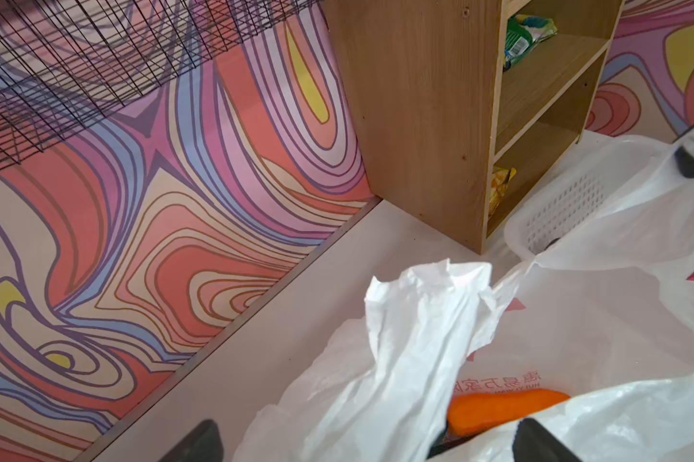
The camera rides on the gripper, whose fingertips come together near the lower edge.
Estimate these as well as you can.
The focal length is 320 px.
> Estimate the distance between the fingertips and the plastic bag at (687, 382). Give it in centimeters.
14.8 cm
